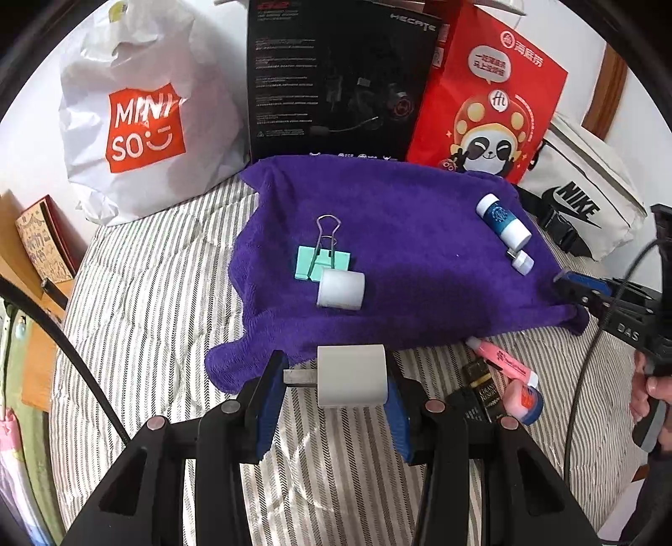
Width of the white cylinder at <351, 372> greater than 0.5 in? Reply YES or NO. YES
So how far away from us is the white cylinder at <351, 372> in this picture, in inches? Looks like 3.9 in.
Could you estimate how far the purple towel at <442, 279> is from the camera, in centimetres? Close to 22.6 cm.
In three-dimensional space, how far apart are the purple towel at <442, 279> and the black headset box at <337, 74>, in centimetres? Roughly 24.6 cm.
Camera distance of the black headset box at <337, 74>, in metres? Its depth is about 0.207 m.
